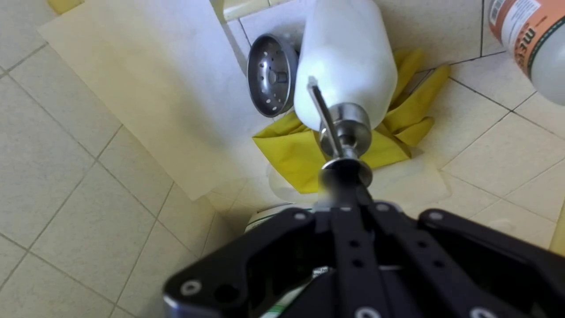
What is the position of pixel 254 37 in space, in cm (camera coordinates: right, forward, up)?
(-3.1, 33.6, 12.7)

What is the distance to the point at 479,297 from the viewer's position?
7.4 cm

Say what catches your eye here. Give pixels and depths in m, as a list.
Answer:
- metal strainer (273, 75): 0.341 m

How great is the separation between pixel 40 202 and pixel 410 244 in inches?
12.58

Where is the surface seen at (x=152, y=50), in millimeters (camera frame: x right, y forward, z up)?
(-142, 346, 117)

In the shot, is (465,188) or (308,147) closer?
(308,147)

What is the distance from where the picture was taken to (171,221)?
44.5cm

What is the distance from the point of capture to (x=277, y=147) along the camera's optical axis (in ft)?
1.267

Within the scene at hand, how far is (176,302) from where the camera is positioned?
0.080m

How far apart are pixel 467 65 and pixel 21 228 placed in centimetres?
43.7

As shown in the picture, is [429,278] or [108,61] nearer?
[429,278]

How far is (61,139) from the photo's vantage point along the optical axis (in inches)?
12.47

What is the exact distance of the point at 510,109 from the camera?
1.180ft

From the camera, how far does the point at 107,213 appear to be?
1.154 ft

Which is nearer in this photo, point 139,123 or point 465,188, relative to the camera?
point 139,123

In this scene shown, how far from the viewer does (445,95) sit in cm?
35.5

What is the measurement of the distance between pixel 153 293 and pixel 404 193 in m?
0.354

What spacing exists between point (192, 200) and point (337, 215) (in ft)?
1.340
